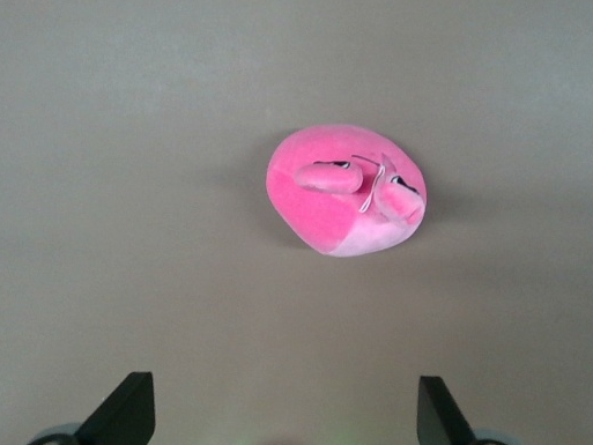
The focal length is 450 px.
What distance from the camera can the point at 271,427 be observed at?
2.198ft

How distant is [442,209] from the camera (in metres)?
0.574

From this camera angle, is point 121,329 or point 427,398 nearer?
point 427,398

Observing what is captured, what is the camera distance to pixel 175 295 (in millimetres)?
638

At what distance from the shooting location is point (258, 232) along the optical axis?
1.987 ft

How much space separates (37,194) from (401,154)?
1.611 ft

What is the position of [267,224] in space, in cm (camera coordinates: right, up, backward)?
(-3.8, -0.3, -60.2)

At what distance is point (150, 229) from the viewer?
2.034ft

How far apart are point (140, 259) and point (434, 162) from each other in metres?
0.418

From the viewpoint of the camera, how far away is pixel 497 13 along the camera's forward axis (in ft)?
1.696

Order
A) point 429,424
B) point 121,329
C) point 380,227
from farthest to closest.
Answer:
point 121,329 > point 380,227 > point 429,424

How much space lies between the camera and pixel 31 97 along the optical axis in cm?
59.7

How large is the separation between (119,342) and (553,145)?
65.2 centimetres

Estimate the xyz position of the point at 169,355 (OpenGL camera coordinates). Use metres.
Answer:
(-0.187, -0.196, -0.660)

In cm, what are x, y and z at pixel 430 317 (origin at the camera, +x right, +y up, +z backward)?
(18.5, -13.1, -60.7)

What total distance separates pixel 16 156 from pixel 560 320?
769 millimetres

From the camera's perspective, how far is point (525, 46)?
0.522 m

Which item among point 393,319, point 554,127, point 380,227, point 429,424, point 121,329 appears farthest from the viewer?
point 121,329

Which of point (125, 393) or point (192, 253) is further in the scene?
point (192, 253)

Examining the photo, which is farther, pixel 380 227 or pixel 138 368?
pixel 138 368

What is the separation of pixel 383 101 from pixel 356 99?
3.3 centimetres

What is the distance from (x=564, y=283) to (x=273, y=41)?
0.490 metres

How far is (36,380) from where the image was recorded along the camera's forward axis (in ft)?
2.277
